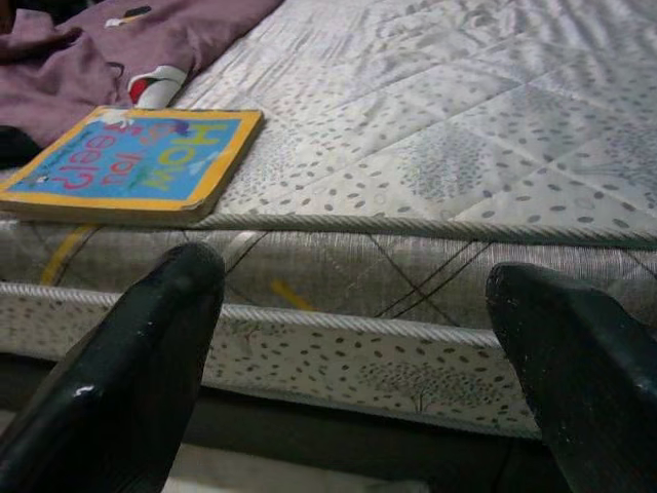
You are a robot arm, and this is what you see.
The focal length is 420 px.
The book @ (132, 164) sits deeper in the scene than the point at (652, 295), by 124 mm.
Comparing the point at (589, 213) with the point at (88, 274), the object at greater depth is the point at (88, 274).
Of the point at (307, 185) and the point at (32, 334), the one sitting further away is the point at (32, 334).
